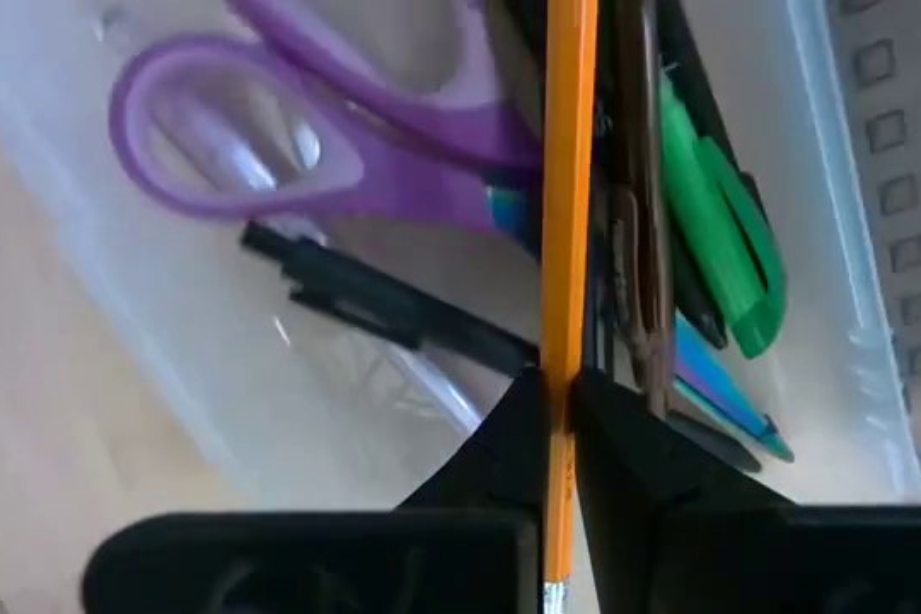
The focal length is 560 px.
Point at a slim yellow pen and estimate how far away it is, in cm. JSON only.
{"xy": [565, 220], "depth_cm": 9.2}
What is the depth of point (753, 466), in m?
0.16
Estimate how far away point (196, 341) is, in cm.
13.6
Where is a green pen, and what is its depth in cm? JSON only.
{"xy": [713, 205], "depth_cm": 12.4}
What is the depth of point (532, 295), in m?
0.14
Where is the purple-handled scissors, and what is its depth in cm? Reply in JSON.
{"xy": [417, 147], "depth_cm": 11.4}
